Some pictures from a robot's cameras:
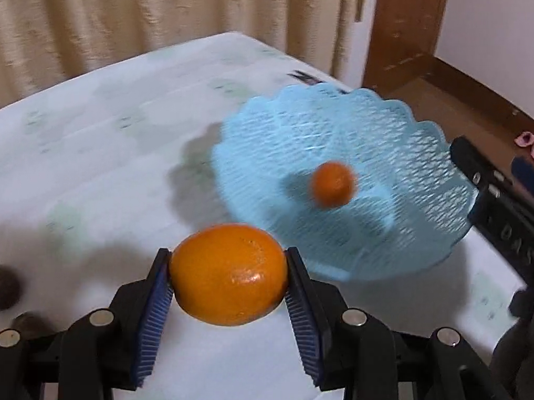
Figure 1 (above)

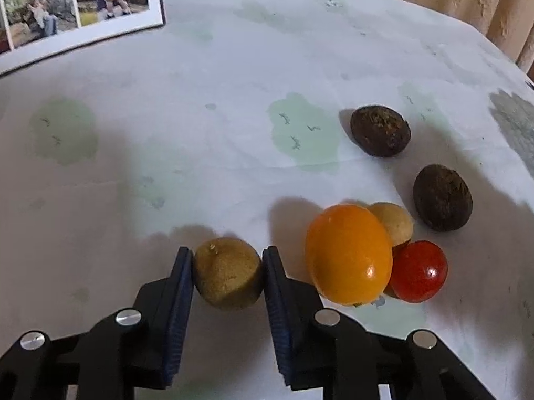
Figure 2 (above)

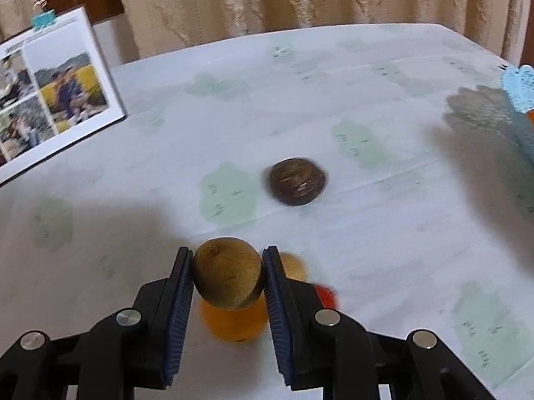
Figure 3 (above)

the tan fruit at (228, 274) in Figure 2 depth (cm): 10.5
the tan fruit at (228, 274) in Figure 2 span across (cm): 2.3
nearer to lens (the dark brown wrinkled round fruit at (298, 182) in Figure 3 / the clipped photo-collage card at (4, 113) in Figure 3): dark brown wrinkled round fruit
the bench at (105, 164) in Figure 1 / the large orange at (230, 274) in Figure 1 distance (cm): 26.2
